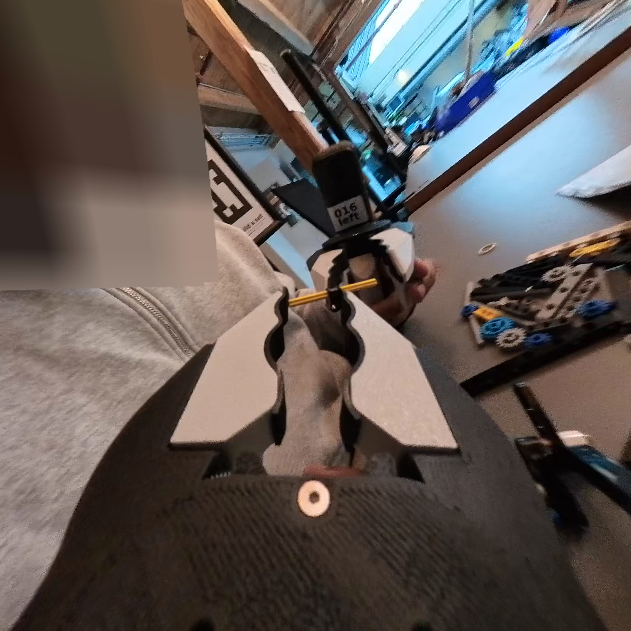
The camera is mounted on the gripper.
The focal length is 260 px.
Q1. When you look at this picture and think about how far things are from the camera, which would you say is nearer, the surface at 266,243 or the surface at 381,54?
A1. the surface at 266,243

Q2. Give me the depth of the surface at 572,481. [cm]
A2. 11.0 cm

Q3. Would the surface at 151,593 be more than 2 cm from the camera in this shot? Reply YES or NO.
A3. YES

